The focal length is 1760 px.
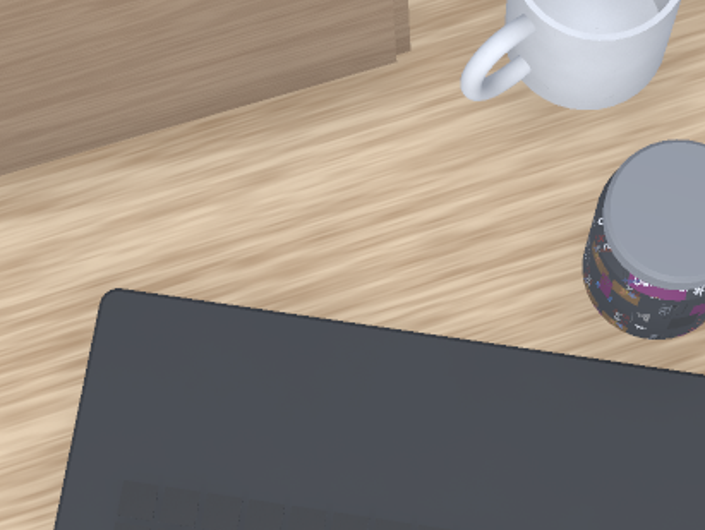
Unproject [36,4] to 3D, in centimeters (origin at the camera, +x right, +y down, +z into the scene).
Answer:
(-12.2, -10.0, 69.2)

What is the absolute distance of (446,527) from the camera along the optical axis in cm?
77.5

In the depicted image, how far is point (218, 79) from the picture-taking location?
2.655ft

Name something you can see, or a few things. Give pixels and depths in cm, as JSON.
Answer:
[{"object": "jar", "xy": [668, 239], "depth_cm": 71.8}]

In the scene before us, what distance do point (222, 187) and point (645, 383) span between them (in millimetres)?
219

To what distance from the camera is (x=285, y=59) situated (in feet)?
2.65

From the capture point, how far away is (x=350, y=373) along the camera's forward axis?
2.613 ft

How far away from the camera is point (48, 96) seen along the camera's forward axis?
77.5cm

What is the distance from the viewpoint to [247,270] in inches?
32.46

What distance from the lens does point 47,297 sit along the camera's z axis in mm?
826

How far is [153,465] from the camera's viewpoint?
0.79m

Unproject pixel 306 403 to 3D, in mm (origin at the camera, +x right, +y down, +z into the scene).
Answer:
(-21, 63, 794)
